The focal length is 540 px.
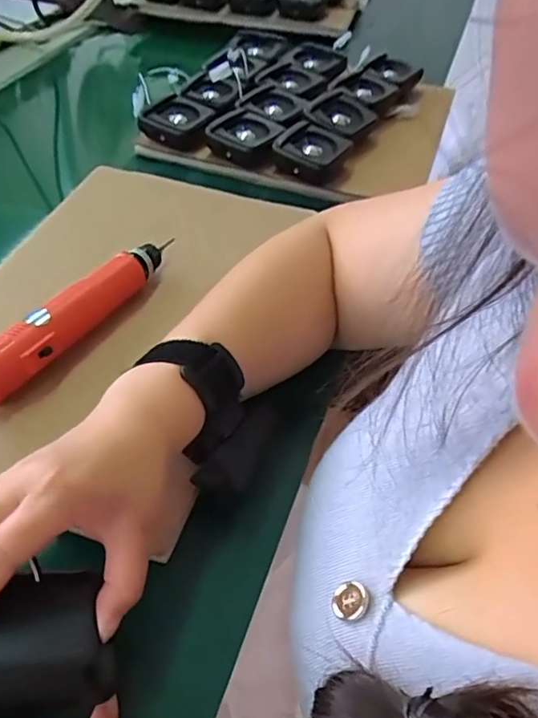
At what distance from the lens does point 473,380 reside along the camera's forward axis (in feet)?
0.798

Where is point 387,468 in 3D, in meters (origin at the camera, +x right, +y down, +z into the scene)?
(0.053, 0.054, 0.256)

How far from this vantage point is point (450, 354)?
0.809 feet

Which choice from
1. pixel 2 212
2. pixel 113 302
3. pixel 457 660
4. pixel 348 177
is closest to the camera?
pixel 457 660

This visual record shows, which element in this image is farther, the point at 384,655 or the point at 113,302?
the point at 113,302

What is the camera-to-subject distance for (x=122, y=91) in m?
1.155

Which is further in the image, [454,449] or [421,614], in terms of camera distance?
[454,449]

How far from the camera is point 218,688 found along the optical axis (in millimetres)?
256

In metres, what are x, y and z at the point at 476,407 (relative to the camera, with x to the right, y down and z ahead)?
(0.083, 0.025, 0.242)

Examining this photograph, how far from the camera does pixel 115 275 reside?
43.1 centimetres

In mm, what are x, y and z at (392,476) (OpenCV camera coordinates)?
(55, 58, 254)

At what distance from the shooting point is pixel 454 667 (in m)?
0.187

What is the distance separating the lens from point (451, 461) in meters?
0.244

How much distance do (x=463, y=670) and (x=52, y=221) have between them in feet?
1.593

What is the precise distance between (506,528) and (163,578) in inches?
6.95

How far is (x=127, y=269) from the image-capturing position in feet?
1.442

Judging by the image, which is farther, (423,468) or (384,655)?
(423,468)

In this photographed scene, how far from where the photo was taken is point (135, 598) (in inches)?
9.07

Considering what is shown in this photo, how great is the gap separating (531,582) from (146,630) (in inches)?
7.42

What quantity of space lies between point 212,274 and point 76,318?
0.537ft

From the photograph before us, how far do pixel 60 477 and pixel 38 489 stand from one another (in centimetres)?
1.1

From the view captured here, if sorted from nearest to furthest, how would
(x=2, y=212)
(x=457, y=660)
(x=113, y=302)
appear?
(x=457, y=660), (x=113, y=302), (x=2, y=212)
